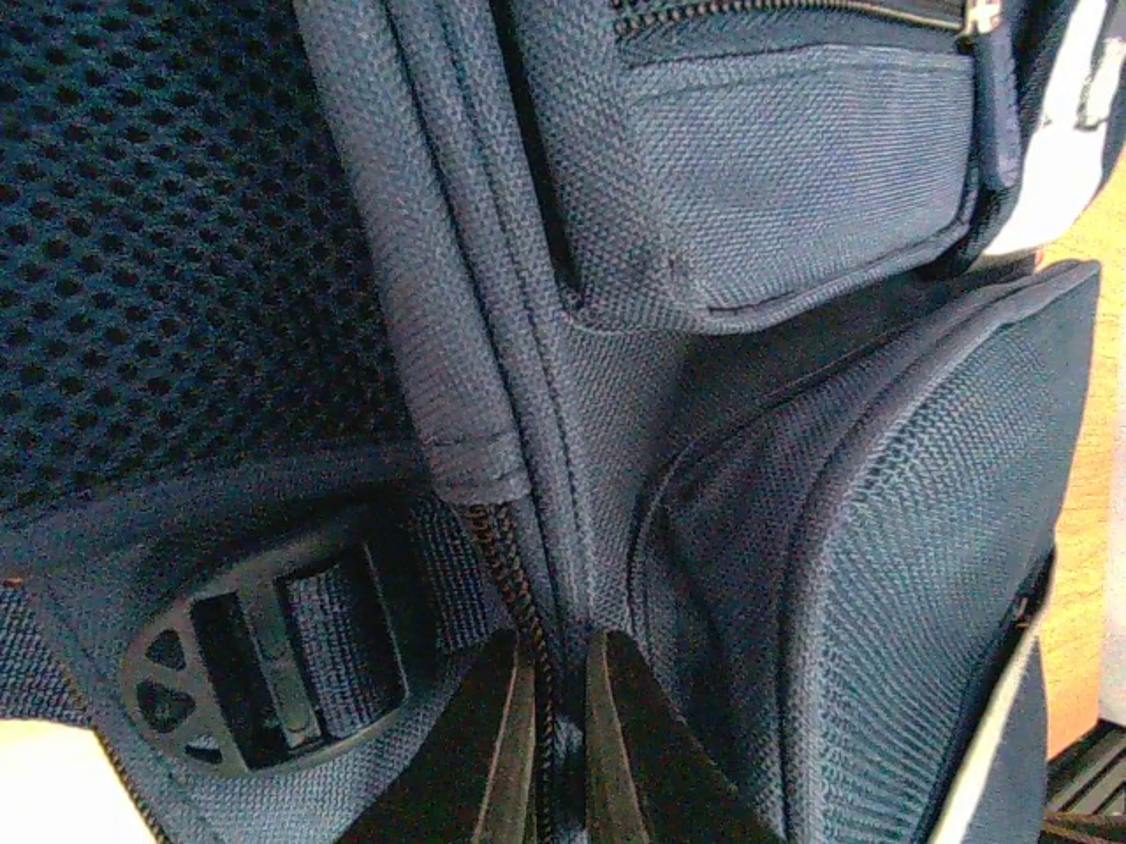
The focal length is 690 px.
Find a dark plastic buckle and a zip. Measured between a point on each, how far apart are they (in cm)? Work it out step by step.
Dark plastic buckle: pixel (220, 693), depth ≈ 10.2 cm
Zip: pixel (489, 523), depth ≈ 9.0 cm
Difference in the image plane ≈ 5.0 cm
Depth difference = 10.2 - 9.0 = 1.2 cm
Straight-line distance = √(difference in the image plane² + depth difference²) = √(5.0² + 1.2²) = 5.1 cm
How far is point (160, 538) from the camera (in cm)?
10.5
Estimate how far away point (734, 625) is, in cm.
11.1
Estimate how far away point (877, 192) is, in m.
0.12
